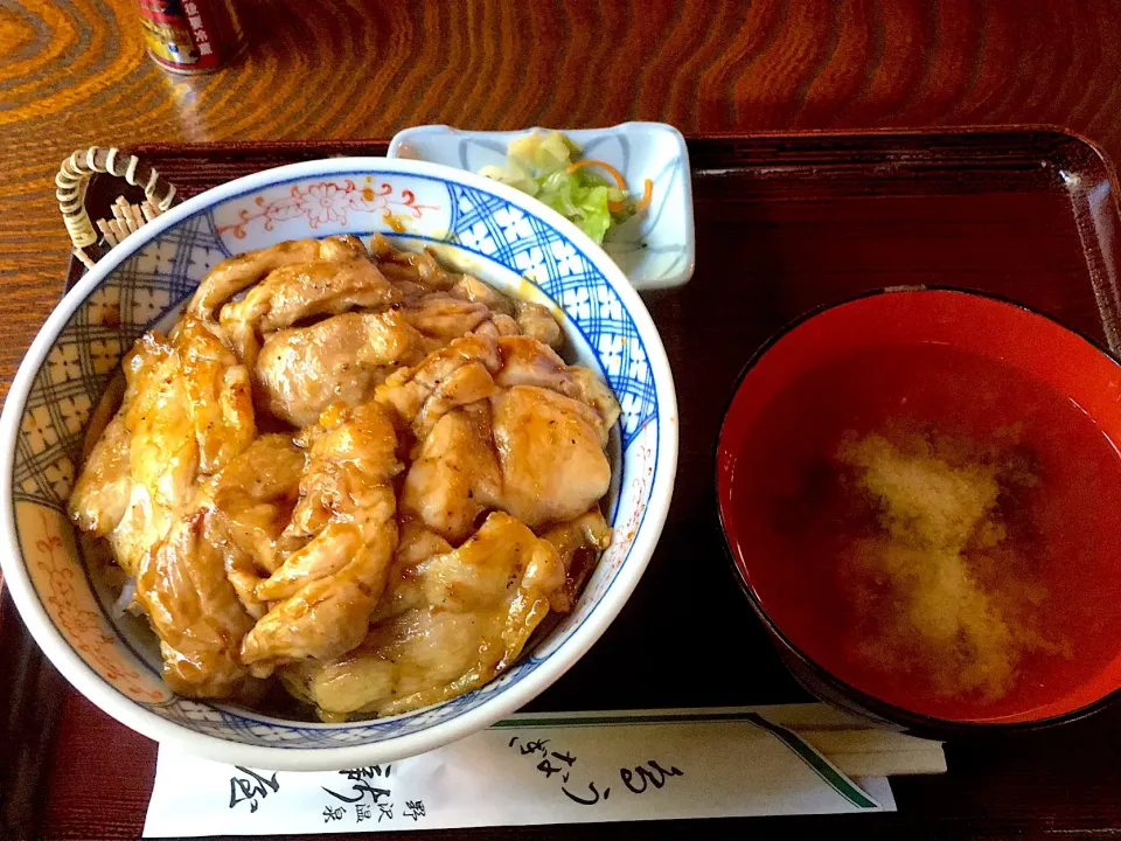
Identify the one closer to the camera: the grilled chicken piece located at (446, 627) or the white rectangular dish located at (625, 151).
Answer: The grilled chicken piece.
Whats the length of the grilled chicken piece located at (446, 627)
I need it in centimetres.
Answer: 6.0 cm.
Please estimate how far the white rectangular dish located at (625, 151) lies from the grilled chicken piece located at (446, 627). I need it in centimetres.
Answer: 20.1 cm.
